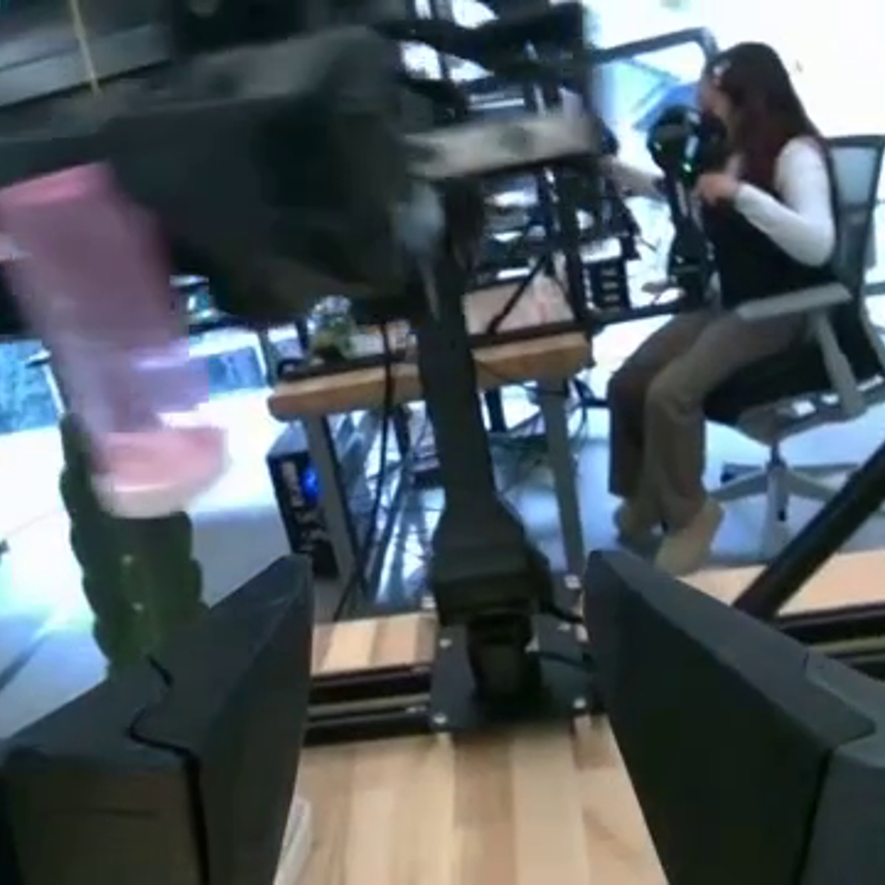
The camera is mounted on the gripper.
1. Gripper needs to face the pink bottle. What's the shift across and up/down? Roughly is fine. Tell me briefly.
The offset is 6 cm to the left and 3 cm up.
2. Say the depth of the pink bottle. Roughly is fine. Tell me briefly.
Roughly 13 cm.
